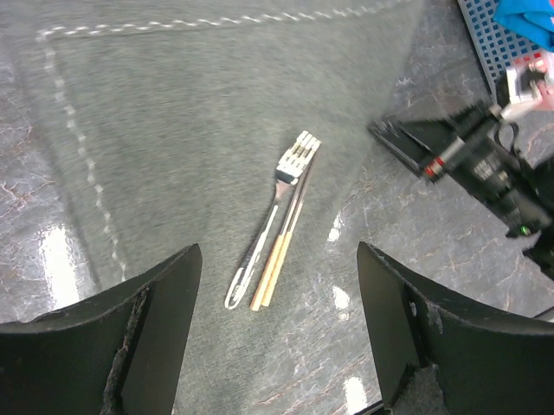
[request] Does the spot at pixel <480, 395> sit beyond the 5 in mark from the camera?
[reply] no
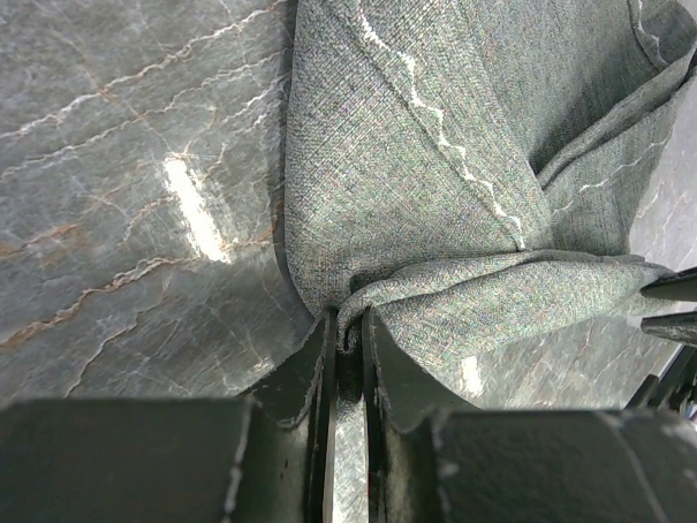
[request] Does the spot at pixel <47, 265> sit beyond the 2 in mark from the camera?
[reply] yes
